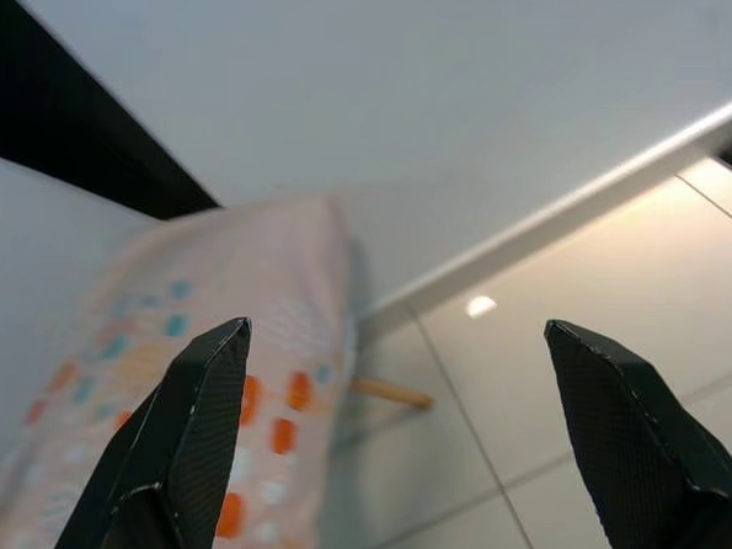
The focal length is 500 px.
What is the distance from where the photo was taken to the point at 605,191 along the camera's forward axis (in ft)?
3.082

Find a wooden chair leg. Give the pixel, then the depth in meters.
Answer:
(389, 390), 0.792 meters

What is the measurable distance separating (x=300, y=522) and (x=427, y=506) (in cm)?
51.6

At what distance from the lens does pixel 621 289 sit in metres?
0.876

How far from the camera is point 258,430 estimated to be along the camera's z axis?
15.34 inches

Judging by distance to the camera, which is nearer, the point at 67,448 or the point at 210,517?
the point at 210,517

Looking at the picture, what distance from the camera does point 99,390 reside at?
420 millimetres

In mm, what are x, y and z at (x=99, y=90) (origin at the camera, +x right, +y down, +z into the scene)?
(-300, -206, 549)

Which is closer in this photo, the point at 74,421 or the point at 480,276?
the point at 74,421

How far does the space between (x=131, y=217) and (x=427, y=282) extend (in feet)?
1.780

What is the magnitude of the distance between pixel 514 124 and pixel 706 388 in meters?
0.494

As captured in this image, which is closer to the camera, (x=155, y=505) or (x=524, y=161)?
(x=155, y=505)

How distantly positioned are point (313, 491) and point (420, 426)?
1.760ft

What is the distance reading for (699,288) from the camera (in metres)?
0.827

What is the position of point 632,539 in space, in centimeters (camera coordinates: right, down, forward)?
(4.2, 4.2, 7.8)

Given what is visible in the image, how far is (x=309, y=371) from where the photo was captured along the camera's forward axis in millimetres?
439

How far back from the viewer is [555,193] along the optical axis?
91.2cm

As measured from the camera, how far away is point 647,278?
869 mm
